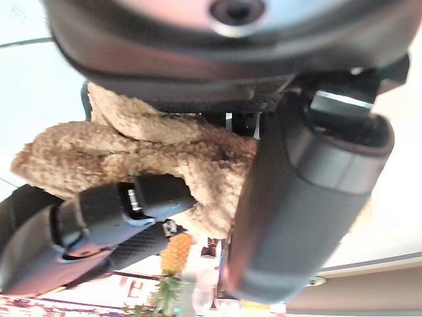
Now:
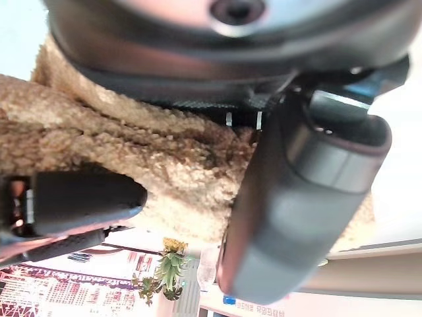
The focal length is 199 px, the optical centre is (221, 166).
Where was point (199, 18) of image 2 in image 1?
on the gripper
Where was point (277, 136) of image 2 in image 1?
on the gripper
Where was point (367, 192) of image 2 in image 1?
on the gripper
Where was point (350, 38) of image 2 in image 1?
on the gripper
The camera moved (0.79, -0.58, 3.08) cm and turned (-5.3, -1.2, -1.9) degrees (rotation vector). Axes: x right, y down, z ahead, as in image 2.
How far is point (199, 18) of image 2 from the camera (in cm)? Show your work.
In image 1: it moves with the camera, so can't triangulate
Estimated depth ≈ 4.6 cm
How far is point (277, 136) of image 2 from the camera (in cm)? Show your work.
In image 1: it moves with the camera, so can't triangulate
Estimated depth ≈ 6.1 cm
